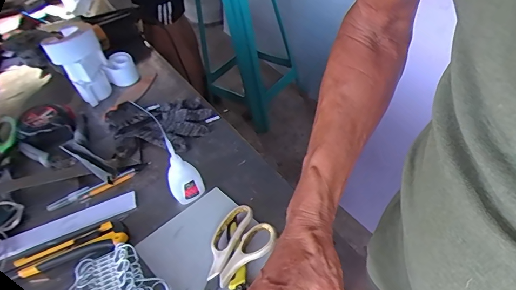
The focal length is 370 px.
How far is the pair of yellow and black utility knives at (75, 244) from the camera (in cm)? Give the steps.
Edge pixels: (13, 271), (127, 230)
Actual size ≈ 16.3 cm
Size in pixels = sqrt((127 - 13)^2 + (271 - 230)^2) = 121 px
Distance from the camera = focal length * actual size / size in pixels = 370 * 16.3 / 121 = 49.8 cm
